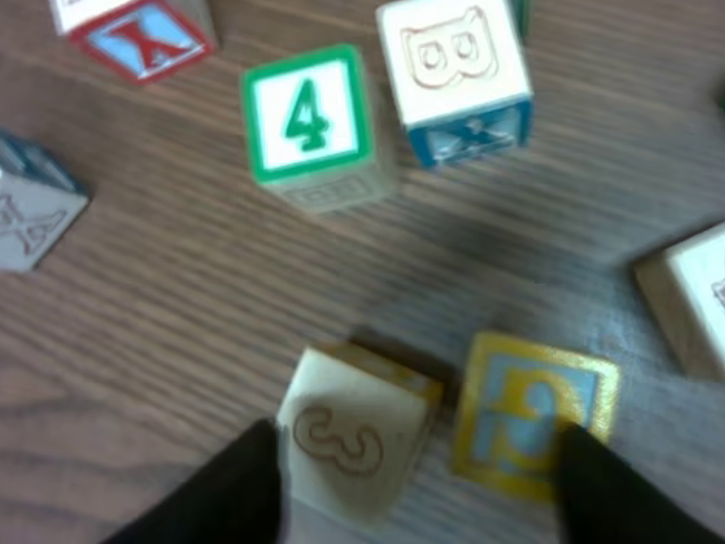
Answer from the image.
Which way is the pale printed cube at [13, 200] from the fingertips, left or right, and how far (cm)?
11.4 cm left

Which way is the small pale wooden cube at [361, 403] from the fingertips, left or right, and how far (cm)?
1.4 cm left

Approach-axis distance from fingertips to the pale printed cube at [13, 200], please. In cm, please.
5.8 cm

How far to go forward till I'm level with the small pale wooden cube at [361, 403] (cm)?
1.2 cm

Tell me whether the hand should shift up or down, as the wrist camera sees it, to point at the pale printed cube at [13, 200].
up

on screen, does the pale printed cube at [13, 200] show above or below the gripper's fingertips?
above

